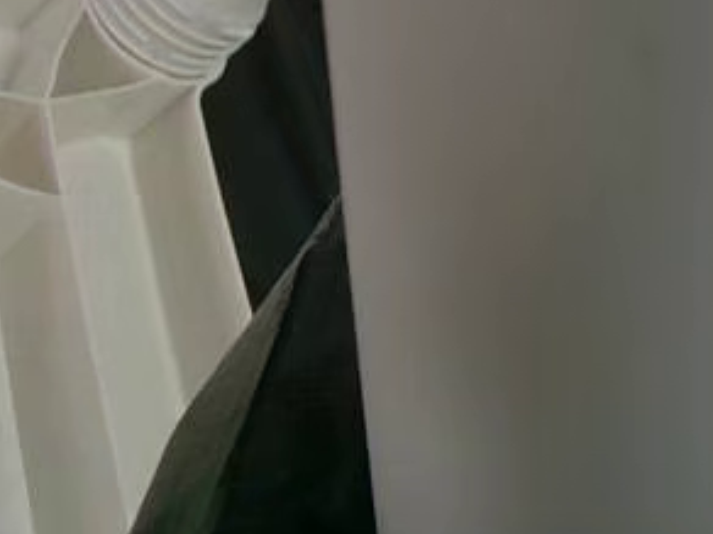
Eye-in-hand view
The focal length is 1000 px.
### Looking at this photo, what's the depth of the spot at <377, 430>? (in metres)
The camera is separated from the spot at <377, 430> by 0.065 metres.

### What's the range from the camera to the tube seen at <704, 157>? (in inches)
The depth of the tube seen at <704, 157> is 1.9 inches.

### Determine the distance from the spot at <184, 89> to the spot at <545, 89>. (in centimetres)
In the real scene, the spot at <184, 89> and the spot at <545, 89> are separated by 32.9 centimetres, point to point.

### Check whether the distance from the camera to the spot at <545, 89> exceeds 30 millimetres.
Yes.

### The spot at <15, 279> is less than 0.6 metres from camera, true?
Yes.

